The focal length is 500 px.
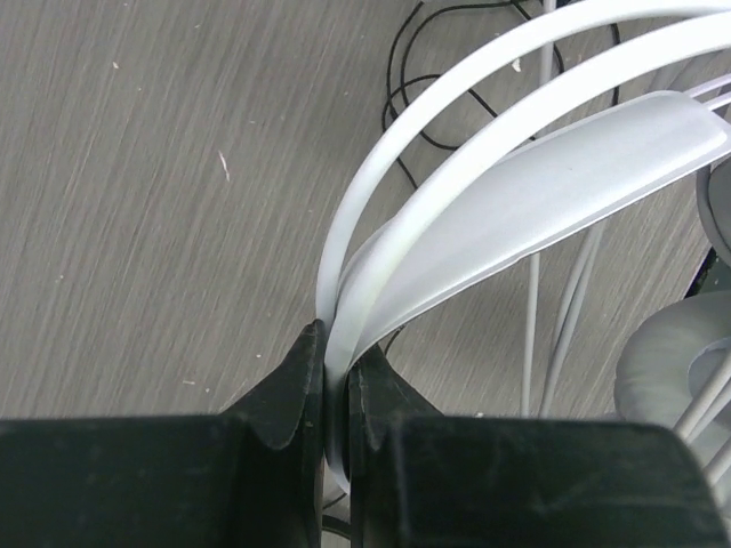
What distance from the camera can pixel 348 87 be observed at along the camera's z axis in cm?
38.8

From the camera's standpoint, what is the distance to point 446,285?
101 millimetres

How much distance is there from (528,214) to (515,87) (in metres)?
0.322

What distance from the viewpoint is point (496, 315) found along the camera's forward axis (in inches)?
15.71

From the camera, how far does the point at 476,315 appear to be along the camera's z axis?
1.312 ft

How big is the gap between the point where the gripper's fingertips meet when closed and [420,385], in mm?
274

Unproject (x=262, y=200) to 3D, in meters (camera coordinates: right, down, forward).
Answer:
(-0.085, -0.060, 0.401)

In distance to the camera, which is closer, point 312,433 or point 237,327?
point 312,433

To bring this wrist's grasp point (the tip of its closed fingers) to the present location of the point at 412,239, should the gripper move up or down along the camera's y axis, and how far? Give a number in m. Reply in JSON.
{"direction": "up", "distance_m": 0.025}

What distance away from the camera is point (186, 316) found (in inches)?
16.29

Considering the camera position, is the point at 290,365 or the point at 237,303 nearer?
the point at 290,365

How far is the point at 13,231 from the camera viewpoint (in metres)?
0.415

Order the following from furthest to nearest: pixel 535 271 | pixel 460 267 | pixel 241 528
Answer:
pixel 535 271, pixel 460 267, pixel 241 528

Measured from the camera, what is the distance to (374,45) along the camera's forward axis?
0.384 m

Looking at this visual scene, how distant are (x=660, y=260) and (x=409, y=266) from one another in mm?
358

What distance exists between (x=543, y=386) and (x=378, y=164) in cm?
33.8

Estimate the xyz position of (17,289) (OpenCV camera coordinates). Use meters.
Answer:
(-0.308, 0.014, 0.420)

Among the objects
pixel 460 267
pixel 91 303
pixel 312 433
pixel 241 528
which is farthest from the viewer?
pixel 91 303

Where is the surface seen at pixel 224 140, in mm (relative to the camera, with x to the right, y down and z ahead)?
(-115, -108, 398)

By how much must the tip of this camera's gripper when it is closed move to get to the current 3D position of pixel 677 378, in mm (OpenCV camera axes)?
(115, 17, 21)

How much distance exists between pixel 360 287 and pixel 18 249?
1.444 ft

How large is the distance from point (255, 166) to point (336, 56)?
0.107 metres

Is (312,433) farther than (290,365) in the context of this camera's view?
No

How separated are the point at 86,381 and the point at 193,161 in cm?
21.8

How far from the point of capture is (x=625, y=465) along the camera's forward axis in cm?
3.2

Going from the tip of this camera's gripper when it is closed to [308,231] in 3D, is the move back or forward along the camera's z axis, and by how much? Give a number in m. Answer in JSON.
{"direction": "forward", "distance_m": 0.252}

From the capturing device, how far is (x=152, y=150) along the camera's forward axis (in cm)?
40.2
